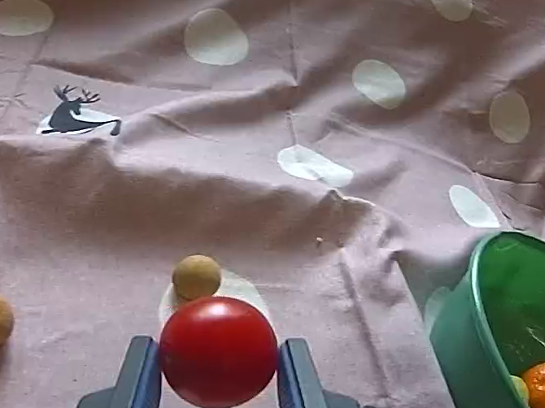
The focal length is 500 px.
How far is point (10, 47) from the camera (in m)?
0.394
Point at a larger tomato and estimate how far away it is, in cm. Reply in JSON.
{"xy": [218, 362], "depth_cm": 11.0}
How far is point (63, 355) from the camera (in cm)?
23.8
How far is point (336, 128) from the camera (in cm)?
47.9
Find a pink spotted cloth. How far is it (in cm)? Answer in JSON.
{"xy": [141, 151], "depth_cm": 32.0}
